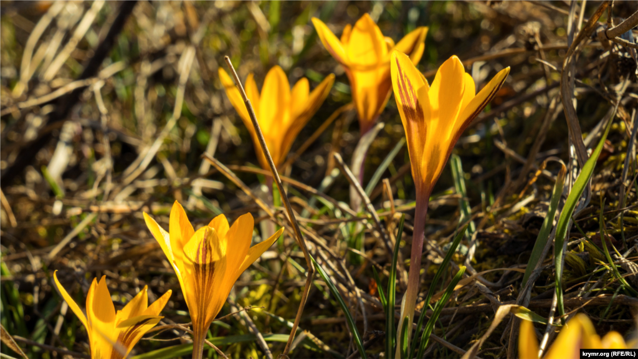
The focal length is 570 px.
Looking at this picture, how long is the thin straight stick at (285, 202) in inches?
Measured end to end, the thin straight stick at (285, 202) is approximately 3.7 in.
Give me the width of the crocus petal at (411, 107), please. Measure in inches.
To grasp the crocus petal at (411, 107), the gripper must open about 0.4 in.
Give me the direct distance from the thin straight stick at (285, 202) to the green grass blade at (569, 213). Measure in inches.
Measured point to point, the thin straight stick at (285, 202) and the green grass blade at (569, 213) are 3.4 in apart.
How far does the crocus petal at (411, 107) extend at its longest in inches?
The estimated length of the crocus petal at (411, 107) is 1.5 in.
